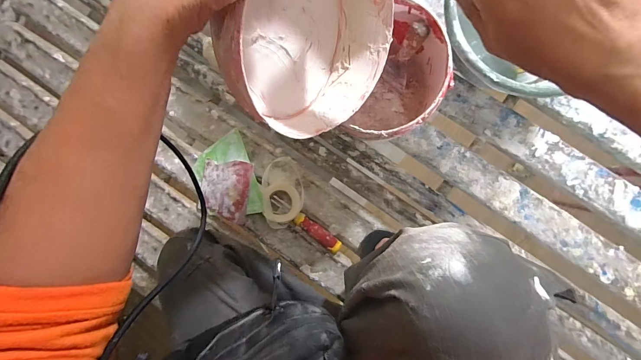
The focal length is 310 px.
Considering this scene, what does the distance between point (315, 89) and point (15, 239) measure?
0.314 m

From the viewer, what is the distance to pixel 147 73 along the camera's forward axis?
19.4 centimetres

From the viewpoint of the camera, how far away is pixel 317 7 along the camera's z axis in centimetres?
35.6

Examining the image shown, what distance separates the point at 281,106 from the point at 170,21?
18.1cm

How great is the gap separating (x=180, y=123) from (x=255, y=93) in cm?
41.7

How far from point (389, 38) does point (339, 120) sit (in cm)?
11.5

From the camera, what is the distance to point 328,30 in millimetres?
384

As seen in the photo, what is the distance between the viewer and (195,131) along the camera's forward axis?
663 millimetres

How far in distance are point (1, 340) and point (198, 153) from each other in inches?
20.64

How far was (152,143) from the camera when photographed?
221 mm

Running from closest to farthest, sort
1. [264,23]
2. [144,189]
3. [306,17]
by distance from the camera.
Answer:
[144,189] → [264,23] → [306,17]

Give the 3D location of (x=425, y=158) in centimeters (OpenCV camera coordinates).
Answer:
(19.3, -4.0, 57.5)

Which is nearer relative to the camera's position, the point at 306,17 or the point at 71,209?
the point at 71,209

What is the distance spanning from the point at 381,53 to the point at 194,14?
24.7 cm

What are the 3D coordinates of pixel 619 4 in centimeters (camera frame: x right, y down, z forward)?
(18.5, -10.9, 19.3)

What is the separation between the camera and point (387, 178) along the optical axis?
0.585 m

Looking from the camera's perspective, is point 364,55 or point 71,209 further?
point 364,55

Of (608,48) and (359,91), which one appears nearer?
(608,48)

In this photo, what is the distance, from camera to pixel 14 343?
0.570ft

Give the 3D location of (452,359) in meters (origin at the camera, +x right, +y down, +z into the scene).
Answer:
(0.076, 0.103, 0.178)

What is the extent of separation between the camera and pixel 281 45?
13.03 inches

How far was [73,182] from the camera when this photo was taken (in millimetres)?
184

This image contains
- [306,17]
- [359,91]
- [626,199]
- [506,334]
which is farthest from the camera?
[626,199]
